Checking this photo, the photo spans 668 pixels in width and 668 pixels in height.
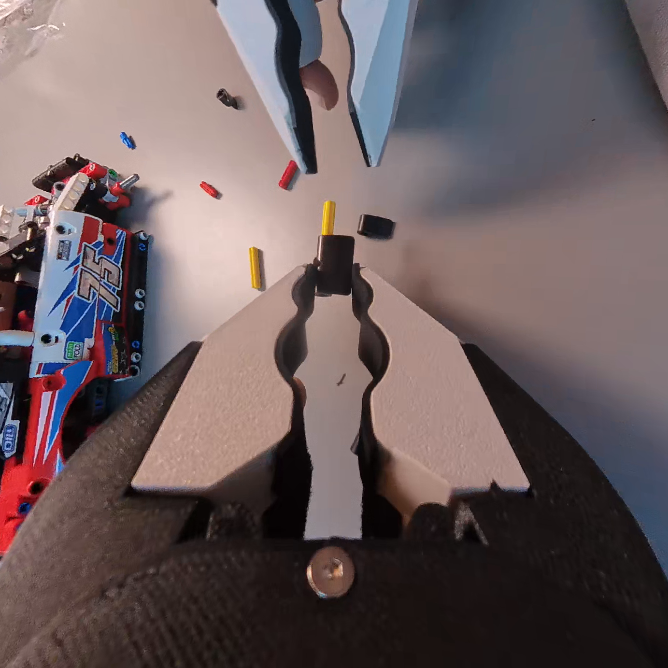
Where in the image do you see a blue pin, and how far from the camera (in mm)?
(127, 140), 279 mm

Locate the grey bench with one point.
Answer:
(498, 294)

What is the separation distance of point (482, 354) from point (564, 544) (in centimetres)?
4.3

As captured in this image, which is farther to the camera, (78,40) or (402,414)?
(78,40)

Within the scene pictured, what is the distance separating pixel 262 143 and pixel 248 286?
0.286 ft

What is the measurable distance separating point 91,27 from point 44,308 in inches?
12.76

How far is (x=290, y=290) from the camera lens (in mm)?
116

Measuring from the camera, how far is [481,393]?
83 millimetres

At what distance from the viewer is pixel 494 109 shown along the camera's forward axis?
0.518ft

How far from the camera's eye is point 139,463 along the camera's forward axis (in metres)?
0.07

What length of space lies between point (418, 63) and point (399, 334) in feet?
0.51

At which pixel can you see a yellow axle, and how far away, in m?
(328, 218), 0.153 m

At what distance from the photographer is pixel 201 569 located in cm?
5.3

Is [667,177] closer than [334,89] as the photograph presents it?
Yes

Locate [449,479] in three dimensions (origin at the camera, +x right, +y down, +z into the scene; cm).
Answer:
(1.9, 2.4, 6.7)

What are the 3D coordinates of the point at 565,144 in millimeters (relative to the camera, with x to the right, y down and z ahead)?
(89, -73, 143)

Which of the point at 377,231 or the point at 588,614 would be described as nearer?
the point at 588,614

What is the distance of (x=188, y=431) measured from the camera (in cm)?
7.5

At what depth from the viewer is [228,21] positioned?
0.13m

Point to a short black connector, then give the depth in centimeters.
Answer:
(334, 262), 15.0 centimeters

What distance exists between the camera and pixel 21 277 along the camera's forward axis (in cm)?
23.5
